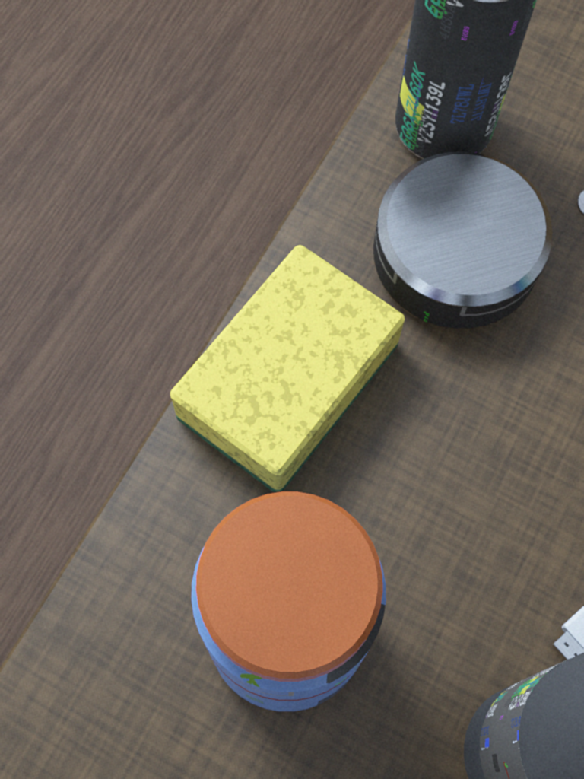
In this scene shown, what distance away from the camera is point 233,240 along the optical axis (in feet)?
4.199

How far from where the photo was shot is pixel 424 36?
493 millimetres

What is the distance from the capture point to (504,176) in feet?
1.749

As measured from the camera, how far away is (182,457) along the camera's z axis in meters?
0.517

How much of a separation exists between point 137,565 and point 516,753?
0.662 ft

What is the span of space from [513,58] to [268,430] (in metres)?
0.207

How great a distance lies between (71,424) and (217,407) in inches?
29.09

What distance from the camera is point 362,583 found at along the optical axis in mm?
374

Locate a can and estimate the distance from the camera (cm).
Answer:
(461,240), 52.0 cm

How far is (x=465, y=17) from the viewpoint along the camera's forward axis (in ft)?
1.525

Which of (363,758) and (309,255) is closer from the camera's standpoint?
(363,758)

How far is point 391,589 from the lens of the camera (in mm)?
497

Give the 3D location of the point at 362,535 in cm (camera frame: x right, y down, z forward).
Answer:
(2.5, 5.1, 38.0)

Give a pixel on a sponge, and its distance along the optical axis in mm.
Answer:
(287, 367), 497 mm

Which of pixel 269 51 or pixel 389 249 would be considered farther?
pixel 269 51

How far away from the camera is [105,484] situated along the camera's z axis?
1.175 meters

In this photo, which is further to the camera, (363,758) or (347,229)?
(347,229)

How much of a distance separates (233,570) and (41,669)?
0.504 feet

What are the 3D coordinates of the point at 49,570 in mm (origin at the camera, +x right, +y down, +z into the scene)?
(-255, 191, 1141)
